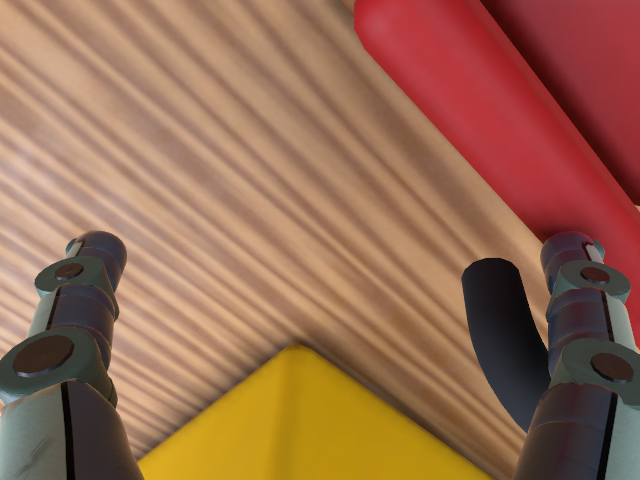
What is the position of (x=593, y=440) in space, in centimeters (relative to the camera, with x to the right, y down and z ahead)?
(3.0, 2.2, 4.6)

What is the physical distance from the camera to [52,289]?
0.073 meters

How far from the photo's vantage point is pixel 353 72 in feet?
0.943

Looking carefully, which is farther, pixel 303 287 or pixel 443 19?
pixel 303 287

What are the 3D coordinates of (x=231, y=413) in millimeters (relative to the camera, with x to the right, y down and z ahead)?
(-83, 164, 403)

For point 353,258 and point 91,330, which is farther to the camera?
point 353,258

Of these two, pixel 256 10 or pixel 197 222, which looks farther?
pixel 197 222

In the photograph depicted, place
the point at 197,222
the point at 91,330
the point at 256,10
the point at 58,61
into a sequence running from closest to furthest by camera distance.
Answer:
the point at 91,330 < the point at 256,10 < the point at 58,61 < the point at 197,222

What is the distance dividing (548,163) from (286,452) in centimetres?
29.5

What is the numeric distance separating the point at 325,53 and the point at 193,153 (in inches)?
4.78

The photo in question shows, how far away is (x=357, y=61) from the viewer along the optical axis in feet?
0.931

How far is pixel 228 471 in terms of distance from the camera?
1.122ft

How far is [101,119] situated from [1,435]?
1.007 ft

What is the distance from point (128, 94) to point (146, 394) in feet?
1.068

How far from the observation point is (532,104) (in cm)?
7.8

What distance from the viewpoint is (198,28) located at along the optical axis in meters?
0.277

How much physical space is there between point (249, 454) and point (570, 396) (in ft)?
1.083

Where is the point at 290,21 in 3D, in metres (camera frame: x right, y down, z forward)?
(-0.019, -0.139, 0.273)

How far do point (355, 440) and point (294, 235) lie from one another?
184 mm

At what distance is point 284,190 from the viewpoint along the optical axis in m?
0.335

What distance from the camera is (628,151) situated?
237mm

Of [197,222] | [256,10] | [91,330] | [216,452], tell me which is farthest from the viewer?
[216,452]

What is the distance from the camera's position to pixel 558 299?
72 mm
